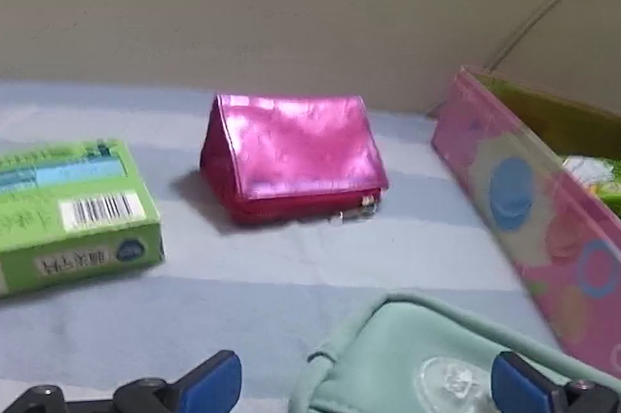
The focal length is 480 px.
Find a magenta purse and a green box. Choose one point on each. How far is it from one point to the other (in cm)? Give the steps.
Magenta purse: pixel (292, 168), depth ≈ 23.9 cm
Green box: pixel (28, 218), depth ≈ 15.9 cm
Difference in the image plane ≈ 10.5 cm
Depth difference = 23.9 - 15.9 = 8.0 cm
Distance = √(difference in the image plane² + depth difference²) = √(10.5² + 8.0²) = 13.2 cm
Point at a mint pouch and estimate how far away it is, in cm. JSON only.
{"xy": [409, 400], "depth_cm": 14.7}
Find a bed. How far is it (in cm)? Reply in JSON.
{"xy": [311, 257], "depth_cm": 23.0}
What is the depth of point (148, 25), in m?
0.34
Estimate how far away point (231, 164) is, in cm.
22.5
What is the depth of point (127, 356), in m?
0.16
